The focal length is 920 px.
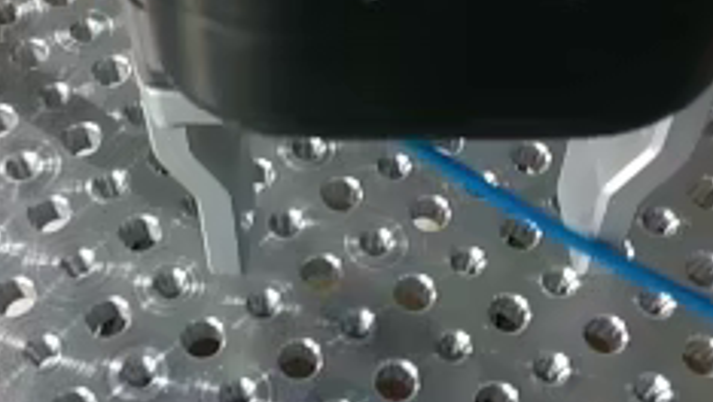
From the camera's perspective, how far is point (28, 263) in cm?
19.4

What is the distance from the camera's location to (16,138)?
209 mm

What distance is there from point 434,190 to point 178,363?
6.8 centimetres

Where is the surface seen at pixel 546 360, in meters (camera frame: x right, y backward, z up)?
(0.039, -0.190, -0.033)

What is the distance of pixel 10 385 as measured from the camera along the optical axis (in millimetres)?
181

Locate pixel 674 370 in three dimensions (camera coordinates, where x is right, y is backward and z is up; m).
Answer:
(0.065, -0.190, -0.034)

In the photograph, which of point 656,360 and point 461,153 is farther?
point 461,153

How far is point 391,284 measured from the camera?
19.6 cm

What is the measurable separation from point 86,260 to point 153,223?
0.016 metres

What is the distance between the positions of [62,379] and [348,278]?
0.061 metres

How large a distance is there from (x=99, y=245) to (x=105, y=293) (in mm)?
12

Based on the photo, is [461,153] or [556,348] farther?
[461,153]

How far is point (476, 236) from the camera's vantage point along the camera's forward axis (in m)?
0.202

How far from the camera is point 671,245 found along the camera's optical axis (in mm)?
204

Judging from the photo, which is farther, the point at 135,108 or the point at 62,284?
the point at 135,108

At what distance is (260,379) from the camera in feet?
0.604

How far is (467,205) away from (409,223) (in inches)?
0.55

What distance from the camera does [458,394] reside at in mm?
184

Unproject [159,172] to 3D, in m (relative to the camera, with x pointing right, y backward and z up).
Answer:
(-0.044, -0.206, 0.006)

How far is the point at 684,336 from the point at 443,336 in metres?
0.050

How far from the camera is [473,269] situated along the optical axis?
0.202 meters
